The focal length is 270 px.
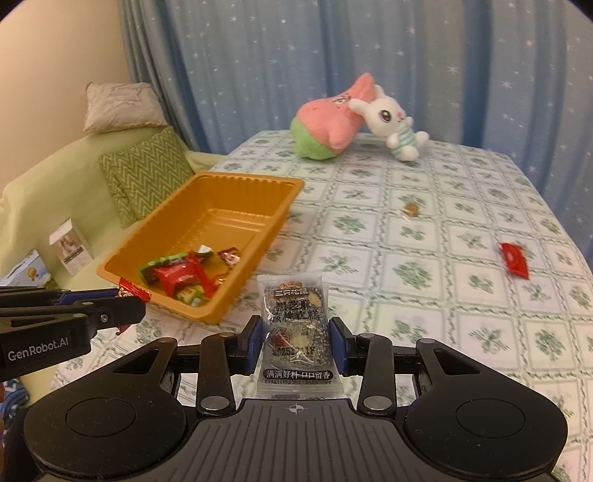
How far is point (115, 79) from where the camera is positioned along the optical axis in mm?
1122

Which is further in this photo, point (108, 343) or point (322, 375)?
point (108, 343)

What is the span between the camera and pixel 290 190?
0.430 metres

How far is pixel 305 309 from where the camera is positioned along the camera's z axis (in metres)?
0.143

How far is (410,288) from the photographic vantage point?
32.8 centimetres

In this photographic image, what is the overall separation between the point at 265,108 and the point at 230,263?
90.3 cm

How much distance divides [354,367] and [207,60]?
4.604 feet

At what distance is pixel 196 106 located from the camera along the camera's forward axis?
122.6 centimetres

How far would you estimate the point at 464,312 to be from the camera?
289mm

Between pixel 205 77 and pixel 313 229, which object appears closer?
pixel 313 229

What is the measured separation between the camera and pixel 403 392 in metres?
0.215

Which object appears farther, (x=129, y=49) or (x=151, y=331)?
(x=129, y=49)

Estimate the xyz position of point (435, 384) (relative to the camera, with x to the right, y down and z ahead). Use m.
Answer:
(0.037, 0.033, 0.060)

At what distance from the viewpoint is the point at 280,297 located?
14.8cm

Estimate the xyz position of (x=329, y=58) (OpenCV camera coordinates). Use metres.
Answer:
(0.124, -0.716, 0.812)

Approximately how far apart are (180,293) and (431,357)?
0.332 m

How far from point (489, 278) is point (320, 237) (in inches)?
10.30
